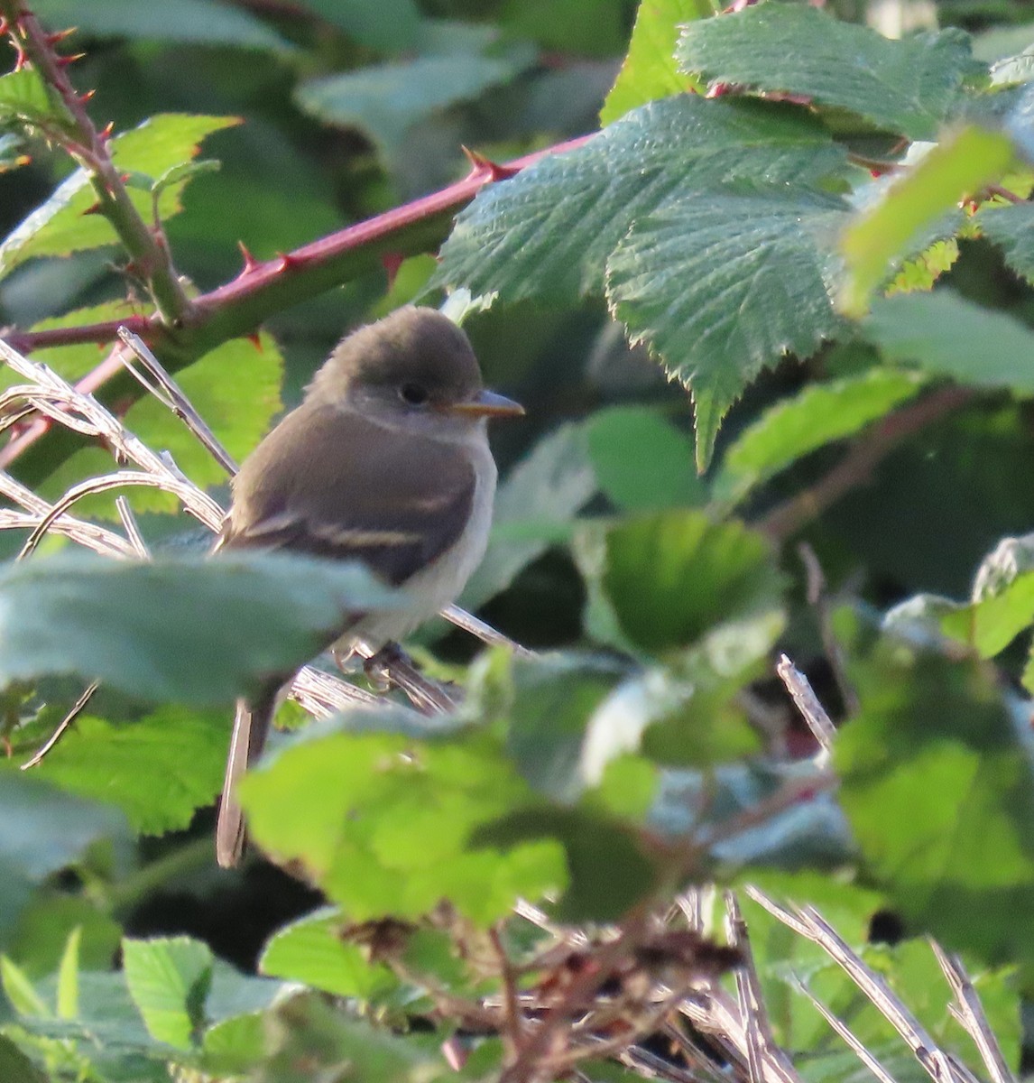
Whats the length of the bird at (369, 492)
It comes to about 13.0 centimetres.
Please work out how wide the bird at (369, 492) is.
Roughly 5.5 centimetres.
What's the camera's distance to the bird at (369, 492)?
Approximately 53.2 centimetres.
